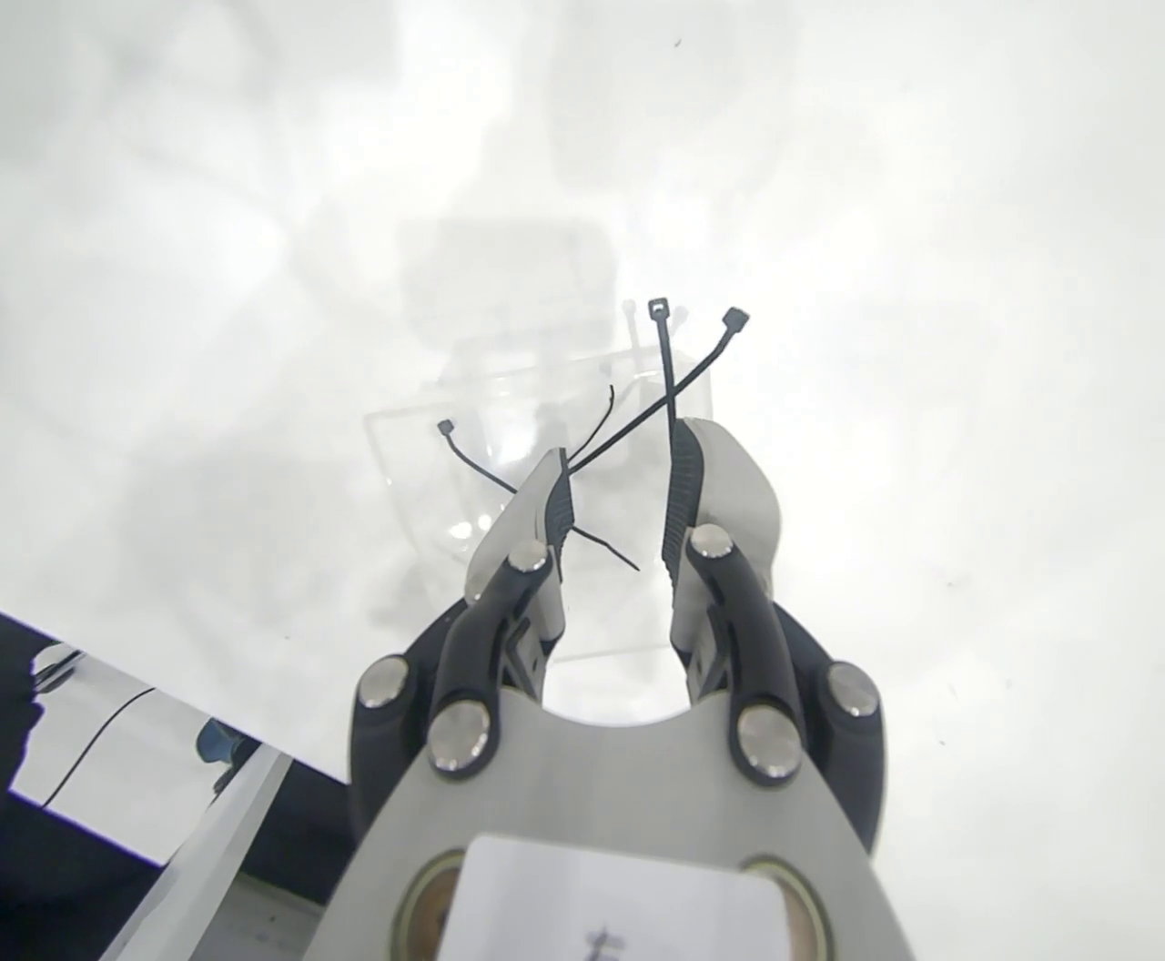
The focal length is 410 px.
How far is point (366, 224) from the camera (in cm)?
12.7
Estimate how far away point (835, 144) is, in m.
0.13
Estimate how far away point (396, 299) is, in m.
0.14
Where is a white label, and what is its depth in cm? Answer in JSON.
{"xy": [528, 899], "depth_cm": 4.4}
